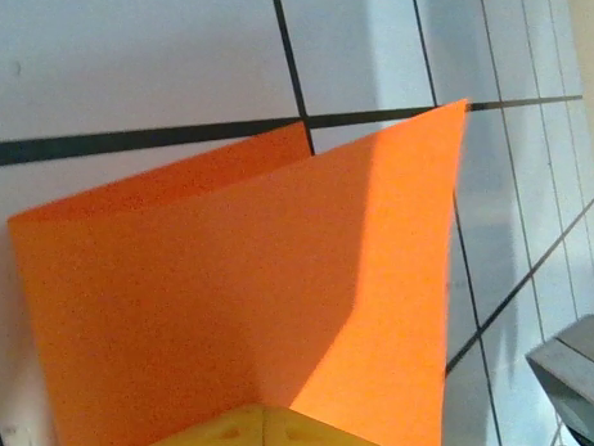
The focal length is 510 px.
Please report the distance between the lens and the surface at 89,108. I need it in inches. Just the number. 3.6
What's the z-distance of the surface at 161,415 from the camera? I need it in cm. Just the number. 8.2
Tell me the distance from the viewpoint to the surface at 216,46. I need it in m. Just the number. 0.121
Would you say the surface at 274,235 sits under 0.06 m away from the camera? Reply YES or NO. NO.
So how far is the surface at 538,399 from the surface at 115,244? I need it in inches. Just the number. 11.4
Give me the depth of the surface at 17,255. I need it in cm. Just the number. 7.6
